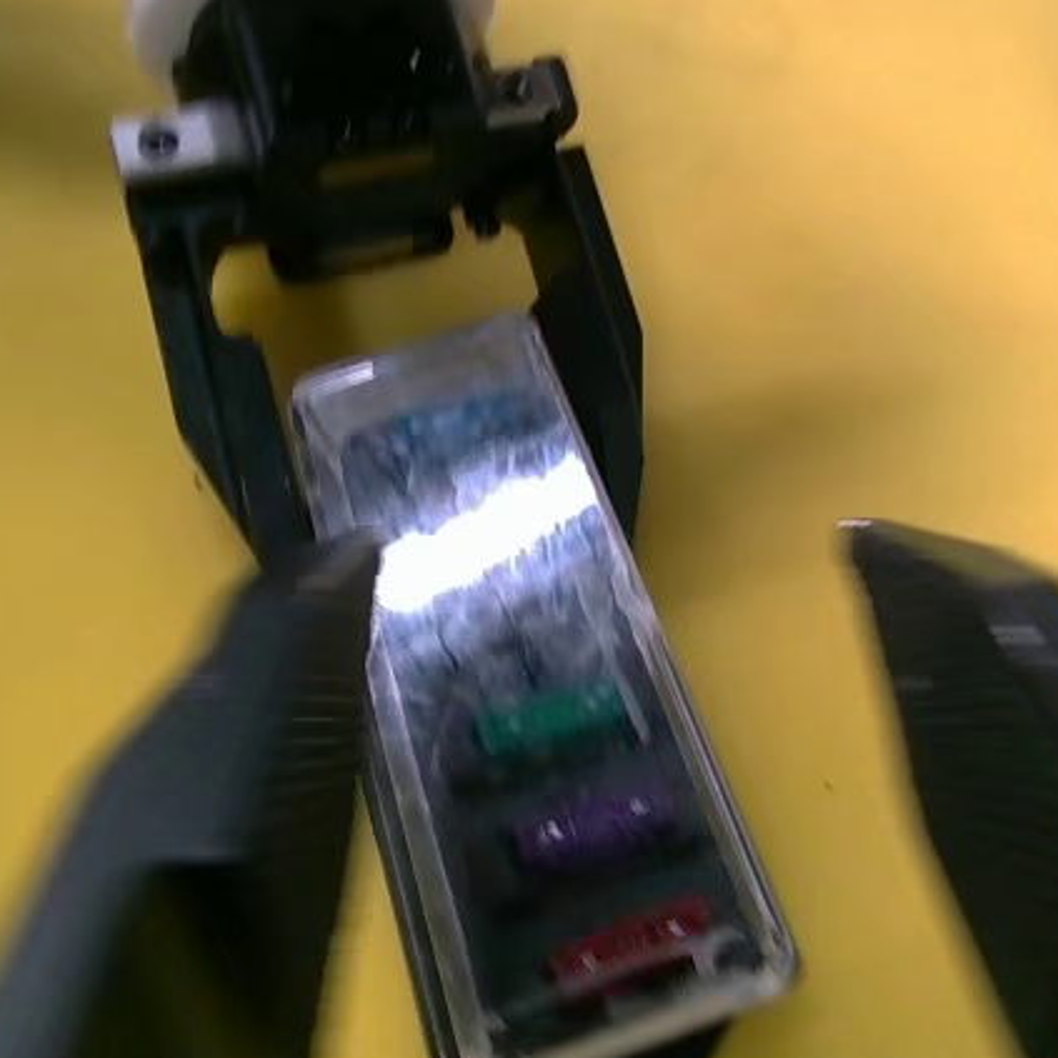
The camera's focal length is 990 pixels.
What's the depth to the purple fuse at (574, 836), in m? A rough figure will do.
0.12 m
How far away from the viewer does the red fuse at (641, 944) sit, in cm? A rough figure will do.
11 cm
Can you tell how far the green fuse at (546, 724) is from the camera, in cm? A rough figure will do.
12 cm
